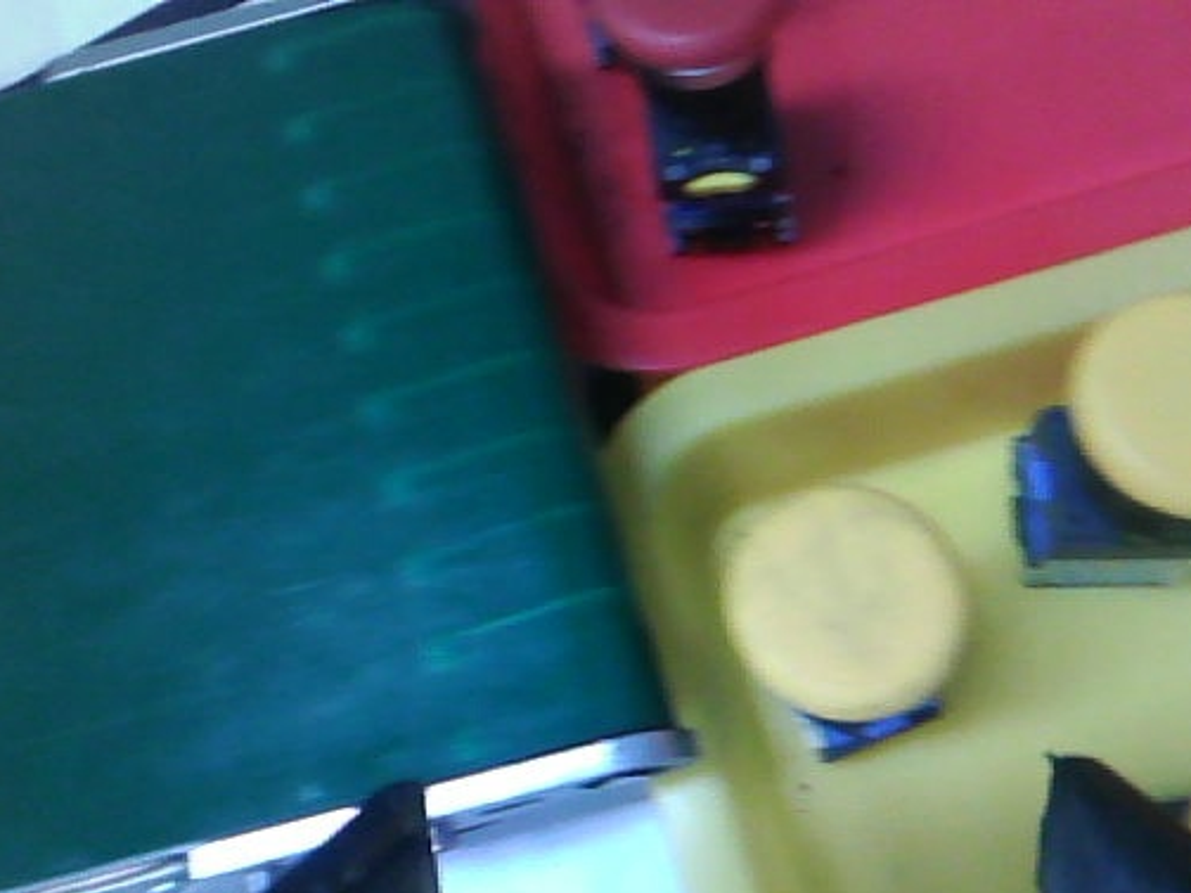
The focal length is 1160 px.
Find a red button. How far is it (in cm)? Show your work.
Position in the image: (657, 34)
Edge pixels: (609, 36), (768, 36)
Apparent span = 768 − 609 = 159 px
True span ≈ 3.0 cm
Distance from the camera = focal length × true span / apparent span = 1160 × 3.0 / 159 = 21.9 cm
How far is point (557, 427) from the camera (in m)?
0.206
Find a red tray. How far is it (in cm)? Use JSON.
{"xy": [979, 143], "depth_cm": 29.4}
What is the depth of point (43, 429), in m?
0.210
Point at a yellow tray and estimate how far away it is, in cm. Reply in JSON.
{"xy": [863, 887], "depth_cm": 24.5}
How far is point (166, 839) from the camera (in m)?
0.188
